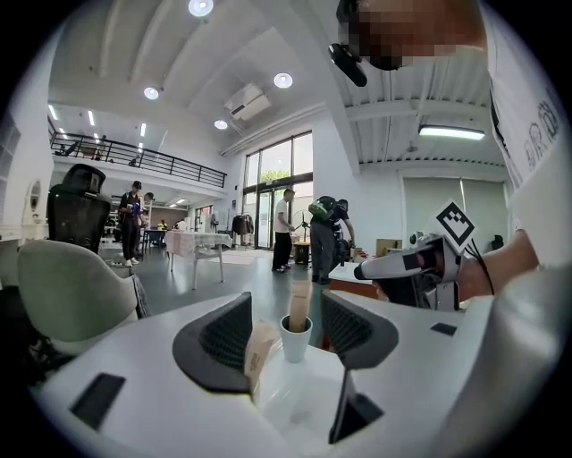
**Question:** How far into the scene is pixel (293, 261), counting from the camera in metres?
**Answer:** around 3.54 meters

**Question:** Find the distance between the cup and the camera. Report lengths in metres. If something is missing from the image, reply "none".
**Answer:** around 0.26 meters

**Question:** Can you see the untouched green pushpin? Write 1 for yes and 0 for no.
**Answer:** 0

